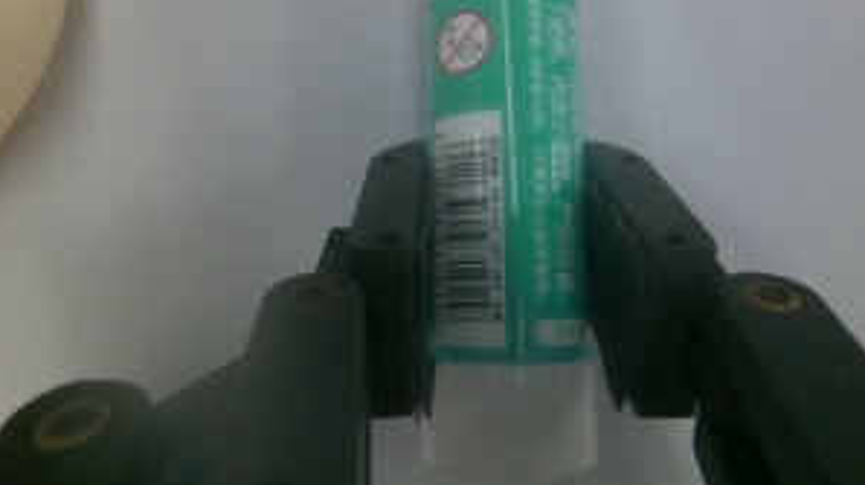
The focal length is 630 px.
Estimate the distance from the camera to the barcode label at (471, 309). (Unit: cm) Answer in JSON. Answer: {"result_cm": 7.2}
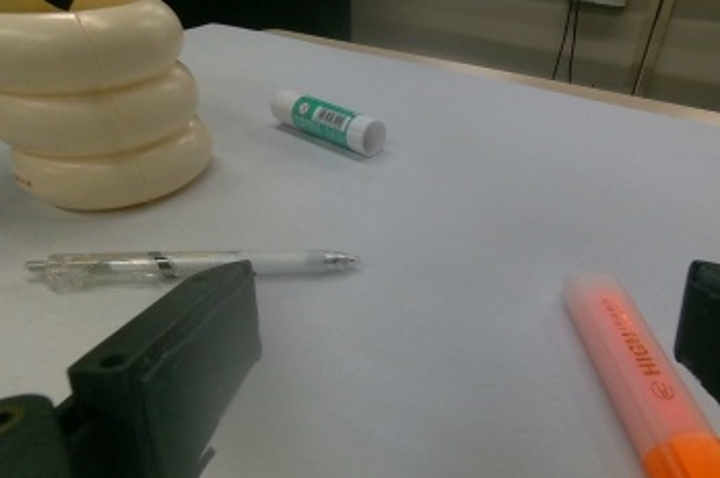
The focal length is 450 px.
Estimate the distance from the camera to the glue stick at (310, 114). (Unit: cm) Answer in JSON. Answer: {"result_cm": 31.5}
